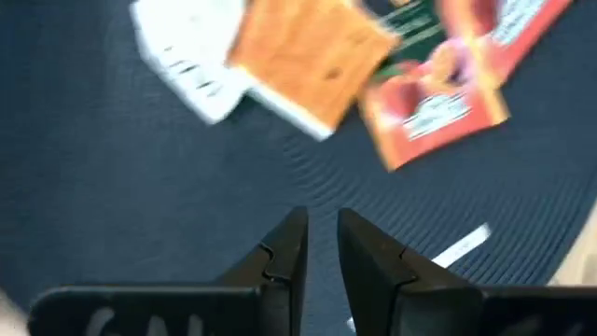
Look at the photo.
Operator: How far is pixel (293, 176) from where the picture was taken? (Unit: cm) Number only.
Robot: 16.7
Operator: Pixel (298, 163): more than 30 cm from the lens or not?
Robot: no
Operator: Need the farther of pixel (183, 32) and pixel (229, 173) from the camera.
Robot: pixel (229, 173)
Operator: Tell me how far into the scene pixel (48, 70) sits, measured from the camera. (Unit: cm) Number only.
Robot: 15.0
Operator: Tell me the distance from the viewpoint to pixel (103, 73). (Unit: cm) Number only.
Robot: 15.2
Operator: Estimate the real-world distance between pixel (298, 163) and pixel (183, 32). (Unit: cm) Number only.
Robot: 8.6
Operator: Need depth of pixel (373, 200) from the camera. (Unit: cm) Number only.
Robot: 17.1
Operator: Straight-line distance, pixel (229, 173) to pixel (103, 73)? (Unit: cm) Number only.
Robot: 8.1
